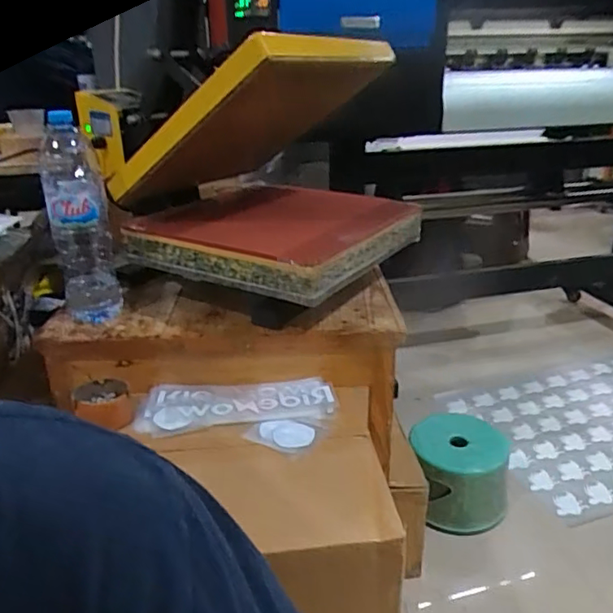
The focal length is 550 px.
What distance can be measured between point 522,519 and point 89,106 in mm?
1347

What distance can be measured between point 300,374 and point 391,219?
0.30 meters

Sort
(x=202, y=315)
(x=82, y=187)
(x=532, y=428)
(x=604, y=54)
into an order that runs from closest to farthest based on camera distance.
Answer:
(x=82, y=187) → (x=202, y=315) → (x=532, y=428) → (x=604, y=54)

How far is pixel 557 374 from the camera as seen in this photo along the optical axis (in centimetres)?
190.9

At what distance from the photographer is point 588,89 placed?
1.64 m

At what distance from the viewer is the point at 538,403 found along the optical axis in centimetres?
180.8

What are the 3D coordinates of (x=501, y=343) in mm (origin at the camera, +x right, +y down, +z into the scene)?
(794, 151, 2258)

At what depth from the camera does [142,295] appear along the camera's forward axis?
1.04 m

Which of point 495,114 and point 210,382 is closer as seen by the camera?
point 210,382

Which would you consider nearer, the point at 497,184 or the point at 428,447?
the point at 428,447

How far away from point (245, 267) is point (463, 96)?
1.08 meters

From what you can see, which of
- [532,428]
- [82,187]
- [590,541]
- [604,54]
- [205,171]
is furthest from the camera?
[604,54]

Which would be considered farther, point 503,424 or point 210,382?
point 503,424

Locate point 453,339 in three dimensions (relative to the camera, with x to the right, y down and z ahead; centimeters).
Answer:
(63.6, 14.3, 240.0)

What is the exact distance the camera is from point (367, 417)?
36.90 inches

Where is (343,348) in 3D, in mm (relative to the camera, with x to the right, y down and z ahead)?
(59, 66, 880)

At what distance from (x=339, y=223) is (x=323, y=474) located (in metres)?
0.39

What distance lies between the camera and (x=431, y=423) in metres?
1.46

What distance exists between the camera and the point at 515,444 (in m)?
1.61

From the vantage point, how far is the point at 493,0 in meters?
1.61

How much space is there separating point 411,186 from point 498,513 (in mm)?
1258

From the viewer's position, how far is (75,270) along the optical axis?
2.952ft

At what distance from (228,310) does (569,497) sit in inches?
41.54
